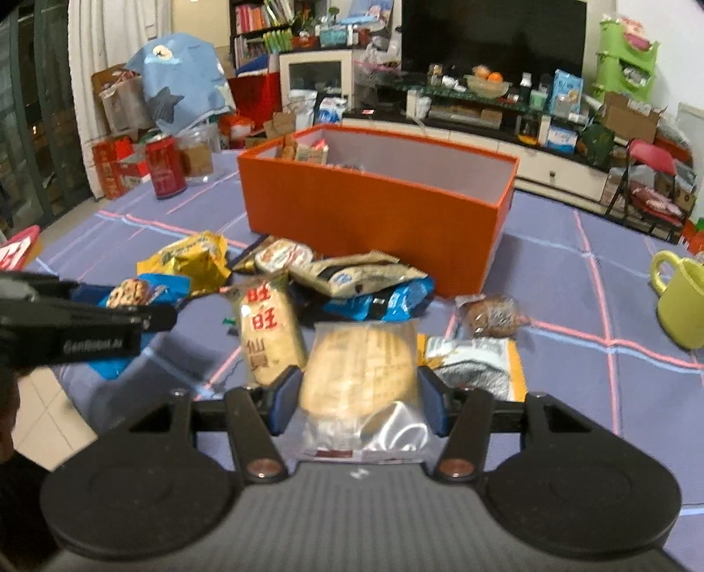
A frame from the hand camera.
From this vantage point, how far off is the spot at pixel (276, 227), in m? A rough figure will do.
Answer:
The depth is 0.36 m.
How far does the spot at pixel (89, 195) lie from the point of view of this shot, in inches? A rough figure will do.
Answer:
The depth is 66 in.
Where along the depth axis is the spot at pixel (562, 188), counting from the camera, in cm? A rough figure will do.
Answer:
I'd estimate 130 cm.
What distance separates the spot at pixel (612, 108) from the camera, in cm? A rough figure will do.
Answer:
Its depth is about 104 cm.
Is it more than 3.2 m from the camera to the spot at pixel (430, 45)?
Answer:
no
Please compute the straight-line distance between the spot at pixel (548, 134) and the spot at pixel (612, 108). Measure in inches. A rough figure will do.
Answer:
The distance is about 16 in.
